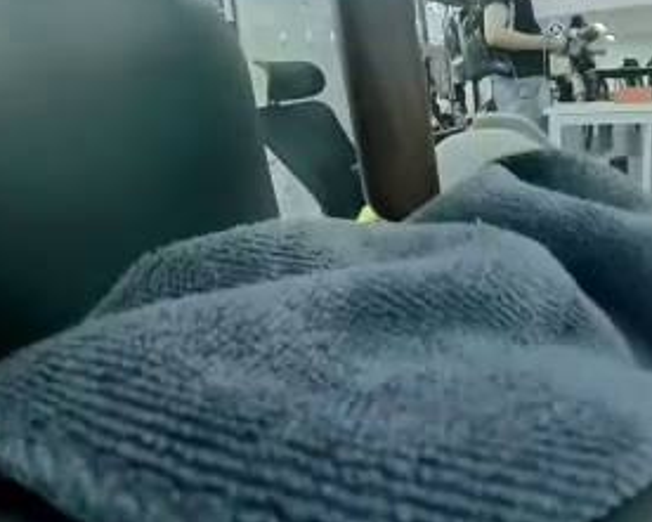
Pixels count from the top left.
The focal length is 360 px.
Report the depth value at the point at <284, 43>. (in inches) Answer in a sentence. The point at <284, 43> lies at roughly 112.0 in from the camera.
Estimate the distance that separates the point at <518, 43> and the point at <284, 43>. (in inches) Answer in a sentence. A straight line from the point at <518, 43> to the point at <284, 43> would be 86.1 in long.
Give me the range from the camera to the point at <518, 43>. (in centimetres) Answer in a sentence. The range from the camera to the point at <518, 43> is 135.9 cm.
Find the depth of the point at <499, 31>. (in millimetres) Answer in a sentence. The distance from the camera to the point at <499, 31> is 1362 mm.
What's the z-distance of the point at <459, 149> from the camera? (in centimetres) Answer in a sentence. Looking through the camera, the point at <459, 149> is about 59.1 cm away.
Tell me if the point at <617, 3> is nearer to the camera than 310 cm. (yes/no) No
